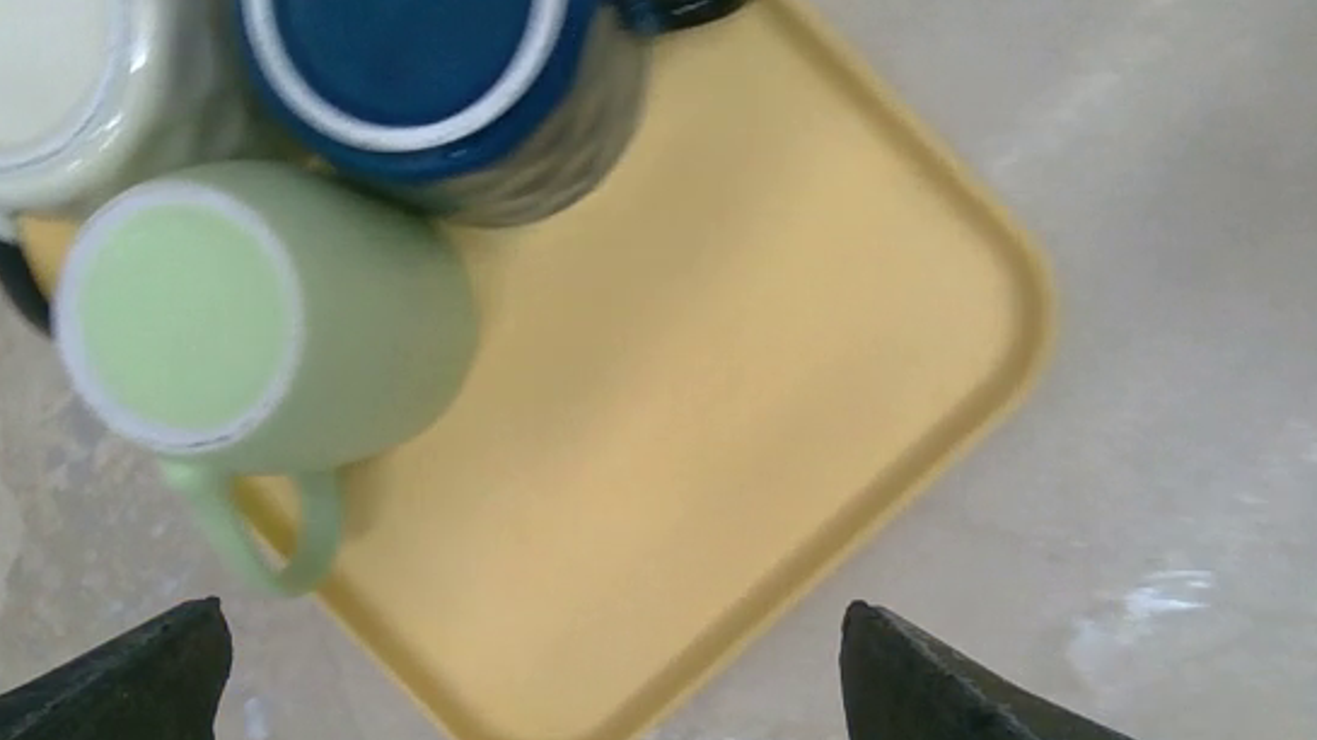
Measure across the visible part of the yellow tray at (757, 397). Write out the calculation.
Actual size ≈ 22.4 cm
Edges: (377, 657), (929, 137)
Size in pixels = sqrt((929 - 377)^2 + (657 - 137)^2) = 758 px
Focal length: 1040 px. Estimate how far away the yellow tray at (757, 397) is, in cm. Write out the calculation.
Distance = focal length * actual size / size in pixels = 1040 * 22.4 / 758 = 30.7 cm
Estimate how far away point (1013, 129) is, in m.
0.286
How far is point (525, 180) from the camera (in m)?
0.251
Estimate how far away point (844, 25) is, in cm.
28.8
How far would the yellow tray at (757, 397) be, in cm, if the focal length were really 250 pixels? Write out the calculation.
Distance = focal length * actual size / size in pixels = 250 * 22.4 / 758 = 7.4 cm
